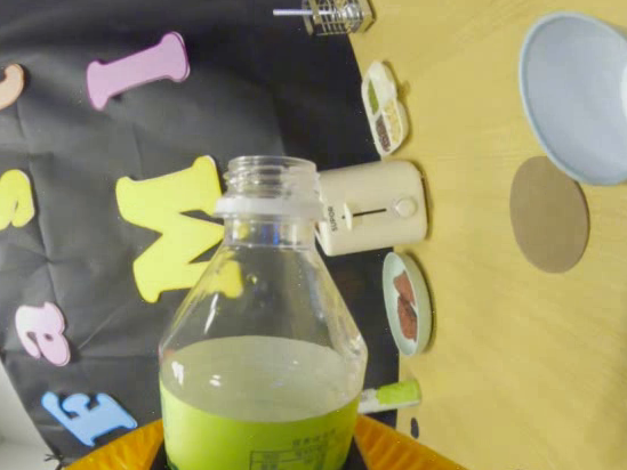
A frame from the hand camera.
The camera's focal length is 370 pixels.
From the camera's viewpoint, the farther of the round coaster at (549, 215) and pixel (281, 165) is the round coaster at (549, 215).
How much farther pixel (115, 49) is than the uncapped bottle at (262, 379) from the camera: 63cm.
When the cream toaster at (371, 207) and pixel (267, 454) are compared by distance to the camera, the closer is pixel (267, 454).
The z-distance from the camera to pixel (87, 424) is 96cm.
The round coaster at (549, 215) lies at a distance from the uncapped bottle at (262, 379) of about 31cm.
Going straight from pixel (347, 404) to the cream toaster at (371, 207) covers 44cm.
A straight line from pixel (254, 418) to pixel (87, 424) would be 138cm long.
